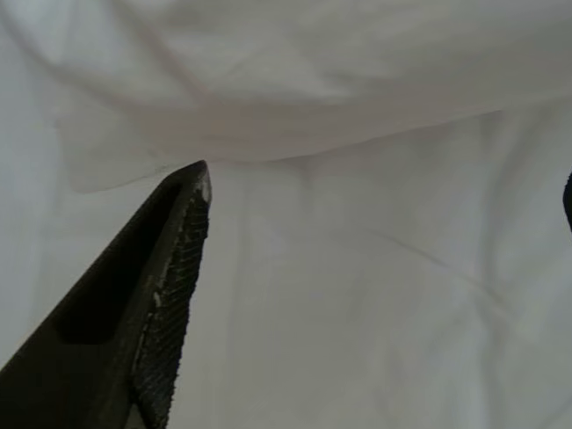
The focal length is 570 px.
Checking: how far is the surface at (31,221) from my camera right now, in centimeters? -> The estimated depth of the surface at (31,221) from the camera is 27.7 cm.
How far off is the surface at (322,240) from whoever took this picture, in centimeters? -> The depth at the surface at (322,240) is 22.0 cm.
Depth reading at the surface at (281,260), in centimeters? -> The depth at the surface at (281,260) is 22.4 cm.
